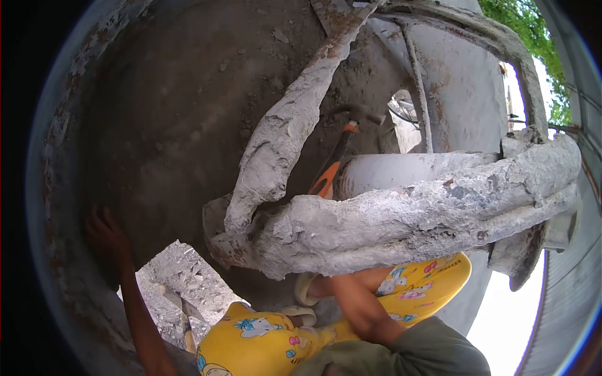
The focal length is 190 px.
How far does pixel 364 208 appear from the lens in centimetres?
13.6

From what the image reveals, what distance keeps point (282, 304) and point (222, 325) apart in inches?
13.66

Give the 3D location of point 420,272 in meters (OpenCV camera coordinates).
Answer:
(0.210, 0.172, 0.347)

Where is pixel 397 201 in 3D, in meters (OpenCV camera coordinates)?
(0.052, 0.007, 0.127)

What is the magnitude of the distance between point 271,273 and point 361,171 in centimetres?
27.7

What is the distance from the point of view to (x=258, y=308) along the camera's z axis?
0.42m

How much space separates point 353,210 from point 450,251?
80 mm

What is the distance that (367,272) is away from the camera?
1.422 ft

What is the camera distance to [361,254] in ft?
0.48

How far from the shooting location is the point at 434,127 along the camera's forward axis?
2.800ft

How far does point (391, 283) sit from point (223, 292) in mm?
927

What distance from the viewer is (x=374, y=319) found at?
285 millimetres

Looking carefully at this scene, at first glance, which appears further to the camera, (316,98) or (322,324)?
(322,324)

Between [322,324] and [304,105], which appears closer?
[304,105]

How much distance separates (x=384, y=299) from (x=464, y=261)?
202mm

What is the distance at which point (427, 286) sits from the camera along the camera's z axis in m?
0.32

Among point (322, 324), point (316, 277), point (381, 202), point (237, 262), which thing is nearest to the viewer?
point (381, 202)

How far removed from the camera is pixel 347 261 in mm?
151

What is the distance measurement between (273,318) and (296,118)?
0.26 metres

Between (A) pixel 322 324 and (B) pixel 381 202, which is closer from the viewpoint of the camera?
(B) pixel 381 202

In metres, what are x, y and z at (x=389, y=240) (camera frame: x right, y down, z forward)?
(0.050, 0.036, 0.132)

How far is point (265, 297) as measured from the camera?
43.4 centimetres

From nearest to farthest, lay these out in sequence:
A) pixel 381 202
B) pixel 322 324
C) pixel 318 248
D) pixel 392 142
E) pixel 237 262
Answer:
pixel 381 202, pixel 318 248, pixel 237 262, pixel 322 324, pixel 392 142
